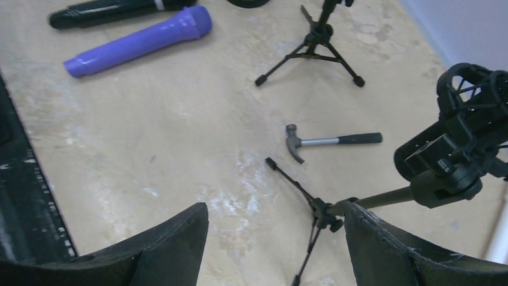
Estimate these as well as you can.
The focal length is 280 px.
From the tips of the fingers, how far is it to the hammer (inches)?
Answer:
14.5
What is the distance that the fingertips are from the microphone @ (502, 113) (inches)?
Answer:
6.0
